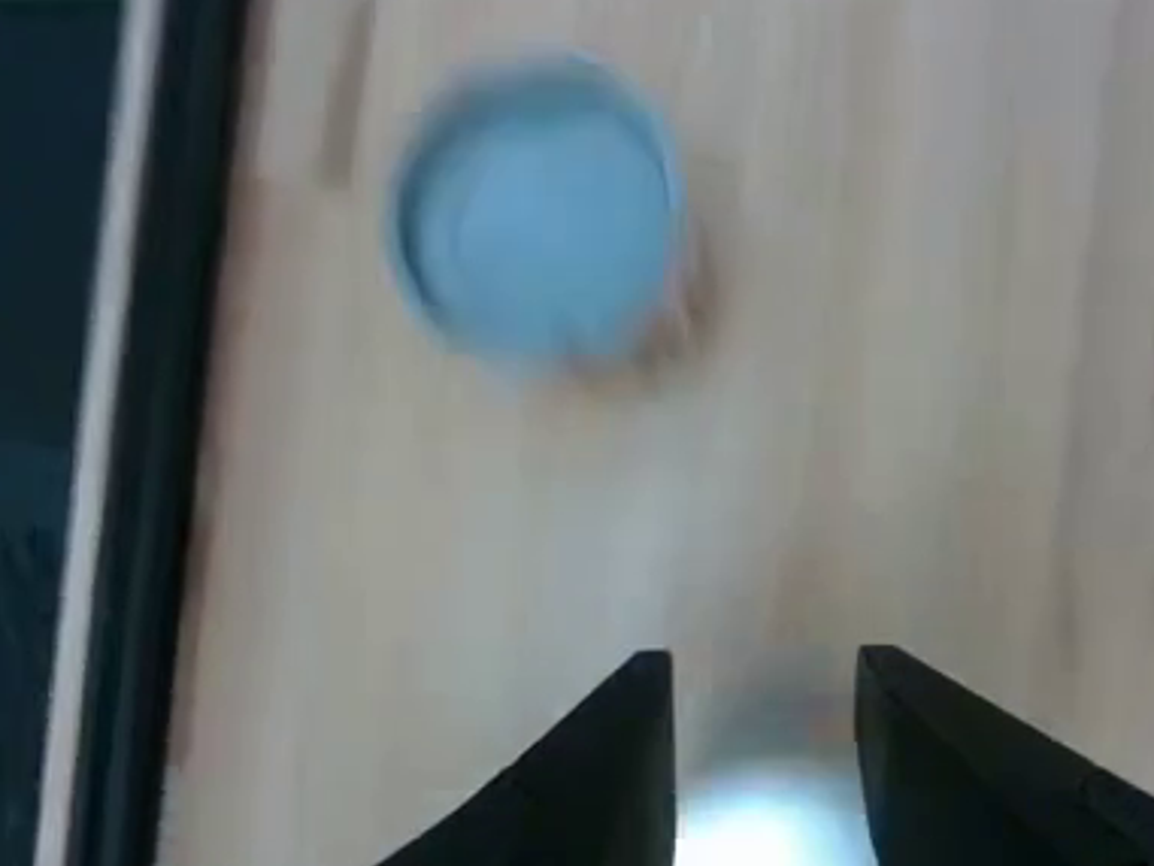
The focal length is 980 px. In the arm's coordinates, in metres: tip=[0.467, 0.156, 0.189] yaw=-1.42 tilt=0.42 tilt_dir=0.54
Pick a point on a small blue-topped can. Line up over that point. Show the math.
Small blue-topped can: pixel (537, 222)
Spot straight below the gripper: (809, 615)
Error right in the picture ≈ -0.055 m
Error up in the picture ≈ 0.087 m
Picture right, in the arm's axes = (cos(yaw), sin(yaw)) = (cos(-1.42), sin(-1.42)) = (0.150, -0.989)
Picture up, in the arm's axes = (-sin(yaw), cos(yaw)) = (0.989, 0.150)
Move = error right · picture right + error up · picture up = -0.055 · (0.150, -0.989) + 0.087 · (0.989, 0.150) = (0.078, 0.067) m
New position = tip + move = (0.467, 0.156) + (0.078, 0.067) = (0.545, 0.223) m
Distance to move = √(0.078² + 0.067²) = 0.103 m
Lined up to begin with (within 0.02 m)? 0.103 ≥ 0.02, so no
